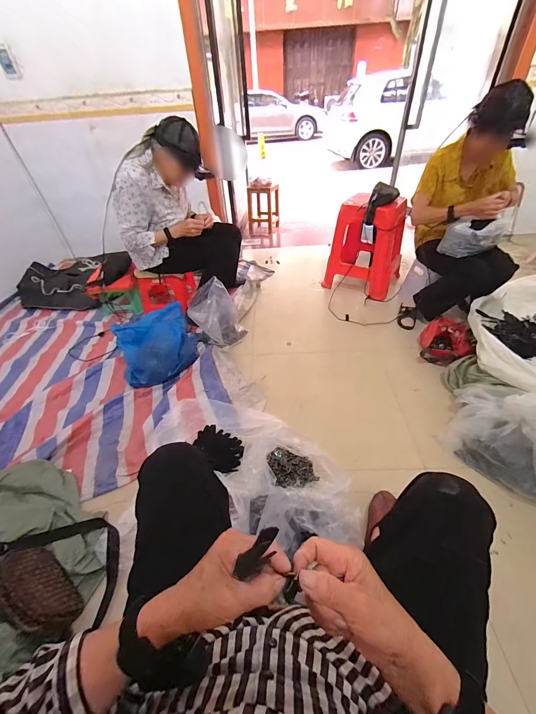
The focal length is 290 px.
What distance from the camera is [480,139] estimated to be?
1256mm

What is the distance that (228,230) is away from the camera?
1646 millimetres

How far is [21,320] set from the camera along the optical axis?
2.097m

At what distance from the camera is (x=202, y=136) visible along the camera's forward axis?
2.148 meters

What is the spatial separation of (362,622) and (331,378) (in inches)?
42.95

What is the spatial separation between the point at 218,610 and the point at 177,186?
169.6 centimetres

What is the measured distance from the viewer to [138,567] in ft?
1.584

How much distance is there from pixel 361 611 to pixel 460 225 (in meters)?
1.587

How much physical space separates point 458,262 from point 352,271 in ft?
2.057

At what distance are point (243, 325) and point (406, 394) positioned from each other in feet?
3.054

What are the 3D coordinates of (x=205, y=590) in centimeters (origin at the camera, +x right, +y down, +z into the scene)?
(-5.6, 21.1, 26.3)

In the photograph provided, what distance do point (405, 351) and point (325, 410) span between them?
494mm

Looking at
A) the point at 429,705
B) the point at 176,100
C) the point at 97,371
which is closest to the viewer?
the point at 429,705

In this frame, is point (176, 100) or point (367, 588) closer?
point (367, 588)

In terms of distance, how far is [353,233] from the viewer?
190.4cm

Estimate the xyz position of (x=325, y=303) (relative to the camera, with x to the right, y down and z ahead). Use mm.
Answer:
(356, -331, 1800)

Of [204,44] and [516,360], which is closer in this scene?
[516,360]

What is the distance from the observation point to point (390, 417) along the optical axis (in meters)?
1.154

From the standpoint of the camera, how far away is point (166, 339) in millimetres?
1325

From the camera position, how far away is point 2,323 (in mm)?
2081

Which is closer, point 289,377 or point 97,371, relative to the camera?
point 289,377

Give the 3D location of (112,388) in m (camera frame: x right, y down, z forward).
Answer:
(-0.718, 0.143, 1.347)

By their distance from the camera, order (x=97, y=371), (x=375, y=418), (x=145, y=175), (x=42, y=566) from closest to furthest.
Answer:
(x=42, y=566) → (x=375, y=418) → (x=145, y=175) → (x=97, y=371)
